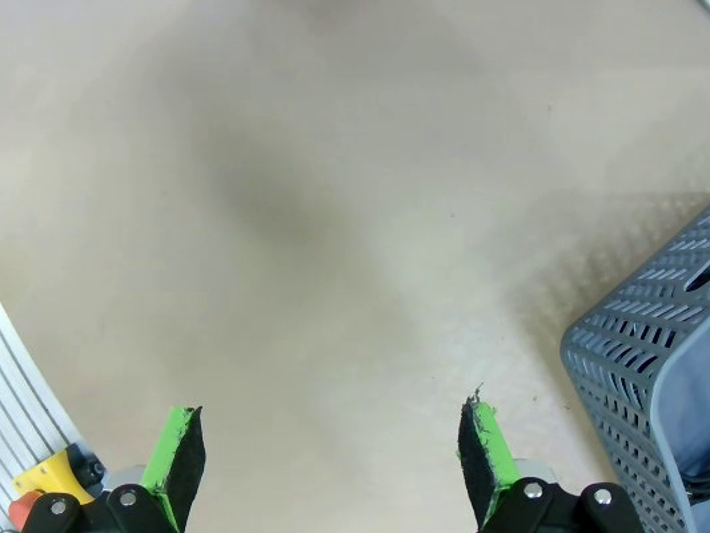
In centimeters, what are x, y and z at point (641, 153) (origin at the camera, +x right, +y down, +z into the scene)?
(19.8, -7.9, 28.7)

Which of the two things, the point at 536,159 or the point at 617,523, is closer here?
the point at 617,523

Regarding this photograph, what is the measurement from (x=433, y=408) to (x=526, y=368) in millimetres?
65

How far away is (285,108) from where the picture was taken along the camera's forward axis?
286 mm

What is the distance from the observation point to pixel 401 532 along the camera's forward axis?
296 mm

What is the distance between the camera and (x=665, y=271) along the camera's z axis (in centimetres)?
25.0

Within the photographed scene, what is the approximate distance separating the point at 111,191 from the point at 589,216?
31.3 cm

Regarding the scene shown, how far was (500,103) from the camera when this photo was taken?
0.29 metres

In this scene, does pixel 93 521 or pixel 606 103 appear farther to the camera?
pixel 606 103

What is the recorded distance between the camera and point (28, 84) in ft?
0.94

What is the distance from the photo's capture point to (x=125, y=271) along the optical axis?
0.951 ft

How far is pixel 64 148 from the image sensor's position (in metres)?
0.29

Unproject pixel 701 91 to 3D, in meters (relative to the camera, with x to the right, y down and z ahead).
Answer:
(0.266, -0.135, 0.285)

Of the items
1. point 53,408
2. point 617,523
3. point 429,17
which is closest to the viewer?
point 617,523

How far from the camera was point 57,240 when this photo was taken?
28.9 centimetres

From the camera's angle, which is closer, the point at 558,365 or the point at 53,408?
the point at 558,365

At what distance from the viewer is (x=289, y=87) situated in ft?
0.94

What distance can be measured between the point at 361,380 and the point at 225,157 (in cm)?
16.2

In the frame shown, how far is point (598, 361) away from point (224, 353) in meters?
0.22

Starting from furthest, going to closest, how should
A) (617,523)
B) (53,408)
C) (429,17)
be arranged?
(53,408) > (429,17) > (617,523)

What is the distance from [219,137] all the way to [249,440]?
194 millimetres

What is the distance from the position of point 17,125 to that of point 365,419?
1.071ft

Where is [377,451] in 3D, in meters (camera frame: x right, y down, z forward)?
(0.015, 0.118, 0.294)
